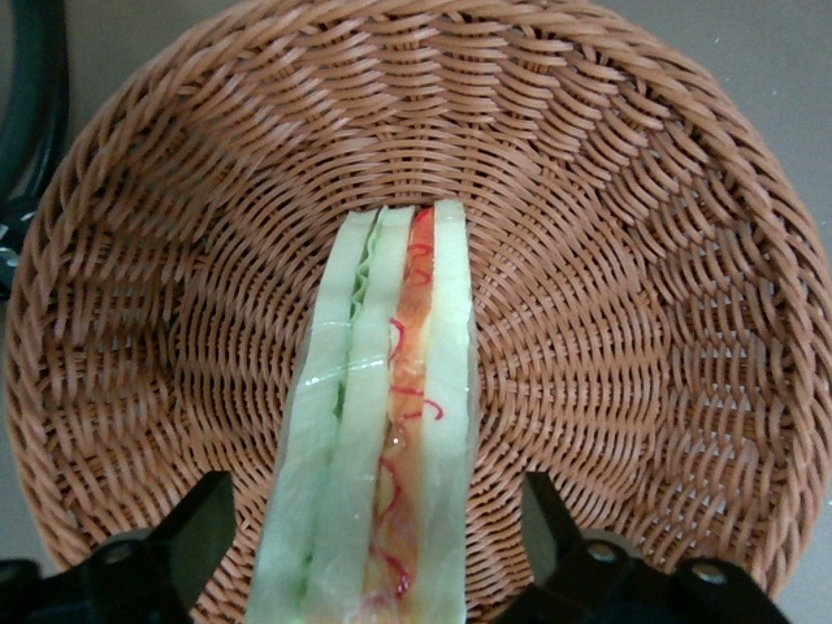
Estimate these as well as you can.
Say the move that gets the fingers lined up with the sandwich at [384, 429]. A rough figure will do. right by 0 cm / up by 3 cm
